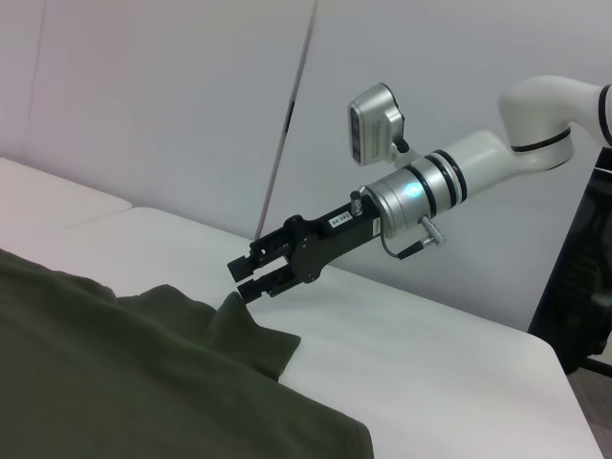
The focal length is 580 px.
Say how much deeper the surface at (522,107) sits than the surface at (56,401).
Answer:
18.1 cm
Quick one: depth of the surface at (60,66)?
Answer:
86.4 cm
Identify whichever of the surface at (503,360) and the surface at (46,40) lies farther from the camera.
Answer:
the surface at (46,40)
Depth of the surface at (39,148) from the viewer?
Answer:
89.9 cm
For the log: distance between the surface at (56,401) and the surface at (522,107)?
Answer:
46.5 cm
Give an estimate of the distance between the surface at (39,148) and the surface at (46,40).
Answer:
16.0 cm
what is distance of the surface at (519,186) to the camera
Answer:
76.8 cm
